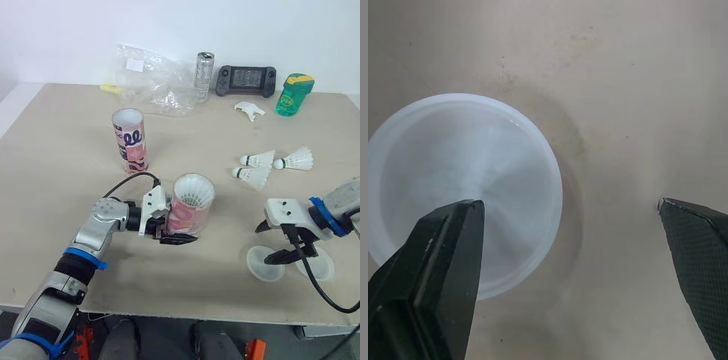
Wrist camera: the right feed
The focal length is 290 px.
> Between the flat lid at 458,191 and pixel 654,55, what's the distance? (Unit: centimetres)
8.3 centimetres
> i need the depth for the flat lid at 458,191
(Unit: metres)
0.102 metres
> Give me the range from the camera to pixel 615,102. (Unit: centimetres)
10.2 centimetres
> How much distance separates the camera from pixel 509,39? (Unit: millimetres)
104 millimetres
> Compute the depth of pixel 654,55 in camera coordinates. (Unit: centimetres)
10.1 centimetres
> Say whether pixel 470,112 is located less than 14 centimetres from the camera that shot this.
yes
